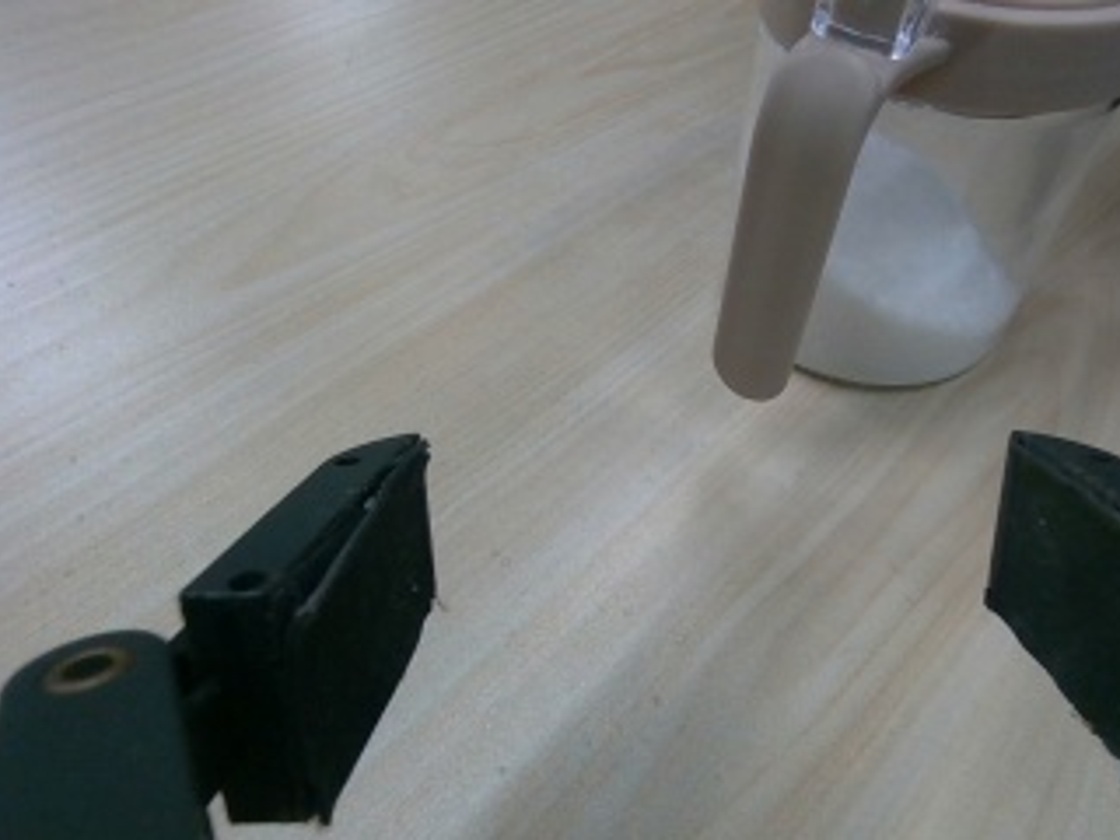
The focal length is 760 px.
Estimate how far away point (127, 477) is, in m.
0.165
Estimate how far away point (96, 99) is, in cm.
26.2
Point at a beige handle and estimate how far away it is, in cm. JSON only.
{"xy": [831, 82], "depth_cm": 11.7}
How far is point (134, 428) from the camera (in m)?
0.173
